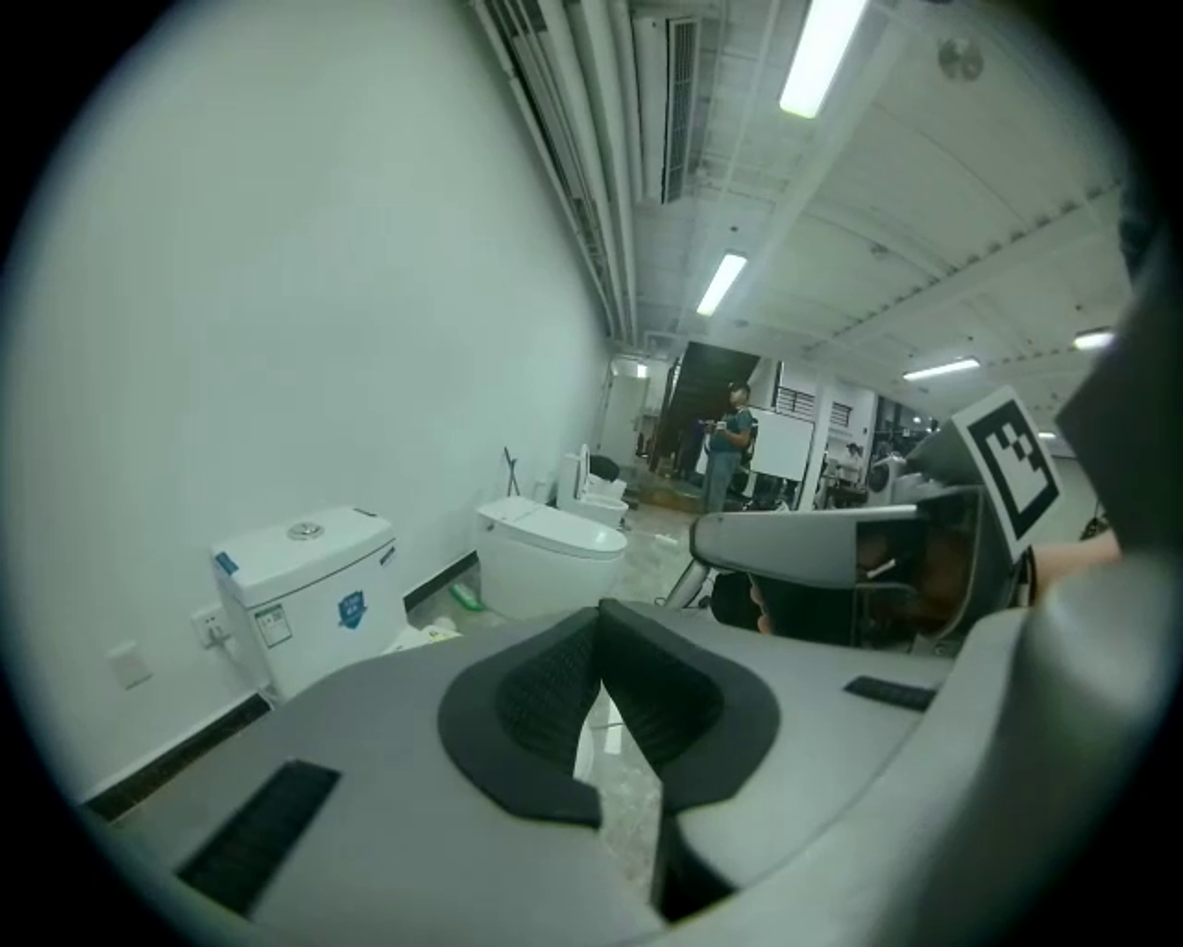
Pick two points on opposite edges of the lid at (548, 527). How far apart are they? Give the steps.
Real size ~ 64.8 cm
Endpoints: (484, 506), (621, 552)
Apparent size = sqrt((621 - 484)**2 + (552 - 506)**2) = 145 px
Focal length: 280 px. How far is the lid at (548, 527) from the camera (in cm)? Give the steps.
Depth = focal length * real size / apparent size = 280 * 64.8 / 145 = 125.1 cm
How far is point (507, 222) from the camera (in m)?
1.152
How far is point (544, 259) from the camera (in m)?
1.658
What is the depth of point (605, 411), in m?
4.259
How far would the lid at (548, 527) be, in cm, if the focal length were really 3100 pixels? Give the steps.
Depth = focal length * real size / apparent size = 3100 * 64.8 / 145 = 1385.4 cm
